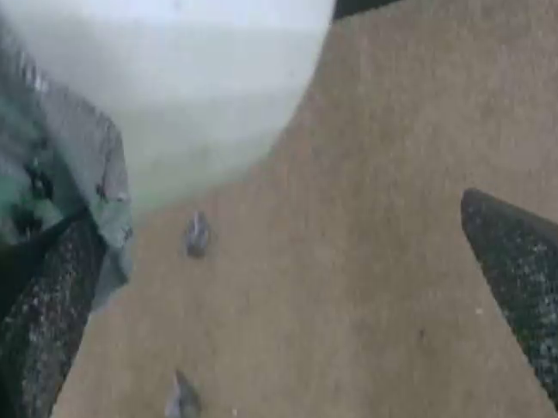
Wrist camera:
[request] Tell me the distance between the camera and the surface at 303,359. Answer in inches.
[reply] 18.0 inches.
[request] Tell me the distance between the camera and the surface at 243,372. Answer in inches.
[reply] 18.5 inches.
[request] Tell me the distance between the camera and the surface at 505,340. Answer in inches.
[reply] 16.4 inches.
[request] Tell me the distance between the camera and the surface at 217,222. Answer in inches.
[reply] 21.0 inches.
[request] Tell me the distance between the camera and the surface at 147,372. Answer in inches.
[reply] 19.8 inches.
